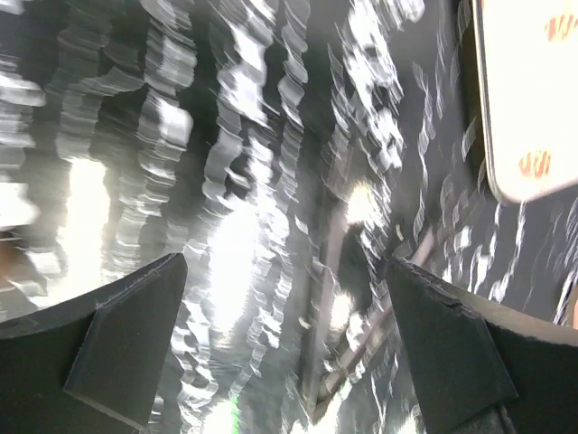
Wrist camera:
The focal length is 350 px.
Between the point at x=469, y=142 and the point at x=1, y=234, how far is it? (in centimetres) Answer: About 40.6 centimetres
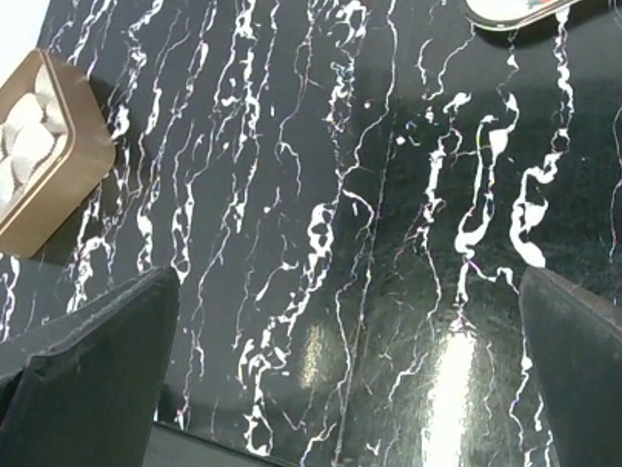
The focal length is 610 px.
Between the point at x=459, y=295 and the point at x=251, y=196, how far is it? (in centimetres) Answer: About 21.9 centimetres
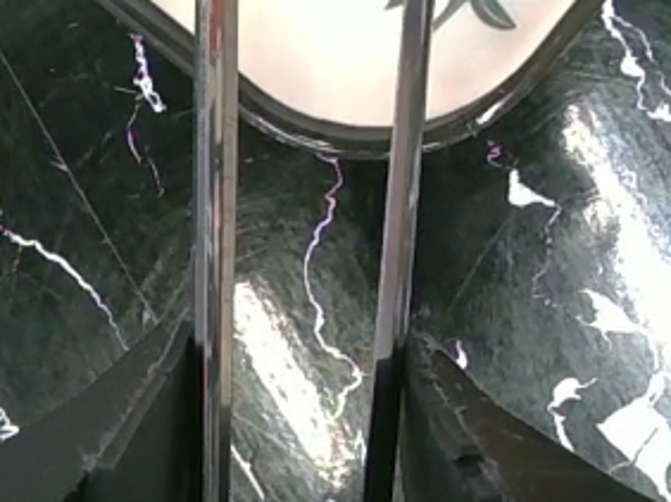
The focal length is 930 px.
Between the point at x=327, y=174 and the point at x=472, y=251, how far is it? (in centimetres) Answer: About 3.7 centimetres
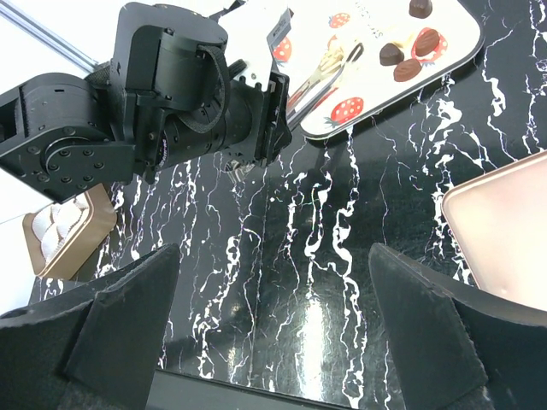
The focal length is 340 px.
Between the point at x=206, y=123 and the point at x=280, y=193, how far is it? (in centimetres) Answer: About 23.3 centimetres
